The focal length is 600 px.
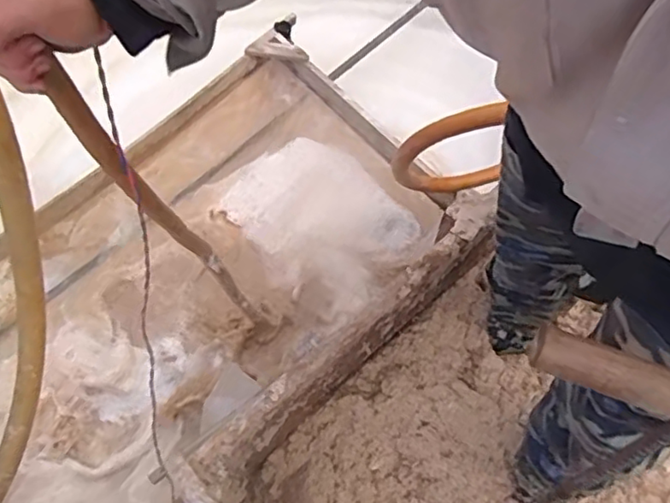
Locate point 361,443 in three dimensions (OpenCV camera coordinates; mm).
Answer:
(47, 353, 1103)

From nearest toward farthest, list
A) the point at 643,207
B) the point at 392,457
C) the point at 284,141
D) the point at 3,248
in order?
the point at 643,207
the point at 392,457
the point at 3,248
the point at 284,141

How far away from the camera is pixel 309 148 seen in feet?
6.172

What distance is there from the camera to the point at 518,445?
1.097 m

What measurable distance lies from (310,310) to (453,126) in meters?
0.654

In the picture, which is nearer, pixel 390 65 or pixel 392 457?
pixel 392 457

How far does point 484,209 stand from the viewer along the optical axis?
1062mm

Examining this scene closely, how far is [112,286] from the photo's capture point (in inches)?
65.64

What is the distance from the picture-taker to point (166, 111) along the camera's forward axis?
1720 millimetres

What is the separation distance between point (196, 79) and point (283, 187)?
40.5cm

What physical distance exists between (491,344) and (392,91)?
1115 mm

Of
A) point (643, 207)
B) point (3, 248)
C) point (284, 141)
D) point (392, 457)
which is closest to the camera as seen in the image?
point (643, 207)

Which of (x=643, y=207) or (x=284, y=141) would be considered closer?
(x=643, y=207)

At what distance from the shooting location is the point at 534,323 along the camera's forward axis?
42.93 inches

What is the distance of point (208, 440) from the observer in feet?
2.924

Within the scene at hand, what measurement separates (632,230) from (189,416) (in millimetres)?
1347

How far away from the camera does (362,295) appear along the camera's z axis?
1695mm

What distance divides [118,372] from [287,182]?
74.2 cm

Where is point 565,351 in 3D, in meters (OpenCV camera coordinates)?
(0.154, 0.068, 0.417)

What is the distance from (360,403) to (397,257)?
2.330 feet

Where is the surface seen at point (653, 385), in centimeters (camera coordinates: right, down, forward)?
(21.0, 8.9, 41.4)

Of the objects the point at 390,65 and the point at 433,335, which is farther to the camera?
the point at 390,65

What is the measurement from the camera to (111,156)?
60.4cm
